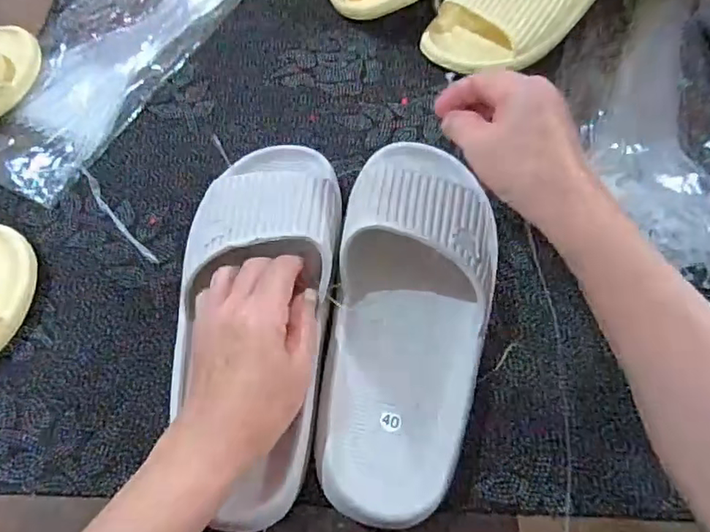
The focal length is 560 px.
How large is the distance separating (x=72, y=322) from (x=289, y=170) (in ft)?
0.635

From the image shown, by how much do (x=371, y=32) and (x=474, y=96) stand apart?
217mm

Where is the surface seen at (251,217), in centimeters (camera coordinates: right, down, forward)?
(-7.0, -3.3, 36.9)

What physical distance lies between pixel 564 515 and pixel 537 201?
0.186m

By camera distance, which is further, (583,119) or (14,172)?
(583,119)

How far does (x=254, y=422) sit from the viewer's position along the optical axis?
0.988 ft

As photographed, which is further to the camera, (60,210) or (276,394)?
(60,210)

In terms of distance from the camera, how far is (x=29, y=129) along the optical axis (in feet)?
1.528

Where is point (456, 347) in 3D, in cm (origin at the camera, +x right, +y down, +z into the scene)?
(6.5, 5.2, 37.7)

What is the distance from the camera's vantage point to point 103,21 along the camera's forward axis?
0.516 meters

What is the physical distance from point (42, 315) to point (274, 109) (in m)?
0.260

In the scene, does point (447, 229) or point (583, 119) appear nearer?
point (447, 229)

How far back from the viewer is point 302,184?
40.1cm

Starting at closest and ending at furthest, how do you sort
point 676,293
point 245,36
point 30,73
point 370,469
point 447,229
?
point 676,293
point 370,469
point 447,229
point 30,73
point 245,36

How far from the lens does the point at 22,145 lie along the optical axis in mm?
461

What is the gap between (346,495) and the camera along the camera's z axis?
0.331 meters

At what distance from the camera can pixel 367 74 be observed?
1.724 feet

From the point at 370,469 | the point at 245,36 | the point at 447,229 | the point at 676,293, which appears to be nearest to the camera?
the point at 676,293

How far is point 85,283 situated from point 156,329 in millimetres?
67

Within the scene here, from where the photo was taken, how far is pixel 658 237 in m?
0.436

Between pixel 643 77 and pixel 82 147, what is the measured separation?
1.649 ft

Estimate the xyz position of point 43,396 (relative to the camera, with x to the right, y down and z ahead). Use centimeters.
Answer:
(-21.1, 8.8, 36.9)

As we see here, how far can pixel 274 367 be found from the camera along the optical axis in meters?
0.308
